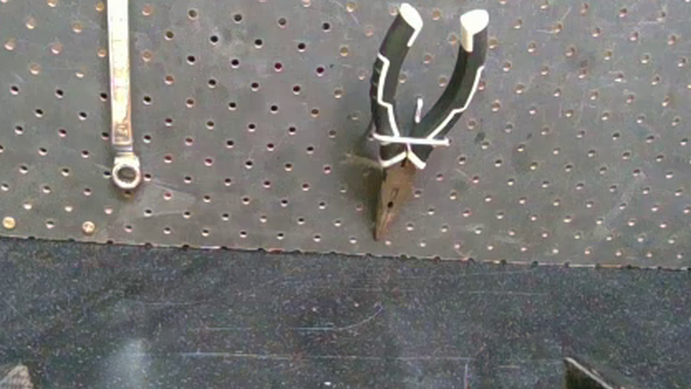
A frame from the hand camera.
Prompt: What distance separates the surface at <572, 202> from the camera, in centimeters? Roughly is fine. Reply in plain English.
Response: Estimated at 41 centimeters.

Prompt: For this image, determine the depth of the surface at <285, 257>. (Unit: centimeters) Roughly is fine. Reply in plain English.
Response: 38 centimeters from the camera.

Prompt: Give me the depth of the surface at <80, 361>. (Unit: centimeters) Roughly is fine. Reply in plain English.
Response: Roughly 27 centimeters from the viewpoint.

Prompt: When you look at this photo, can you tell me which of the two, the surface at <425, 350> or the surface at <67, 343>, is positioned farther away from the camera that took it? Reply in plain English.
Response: The surface at <425, 350> lies farther out.

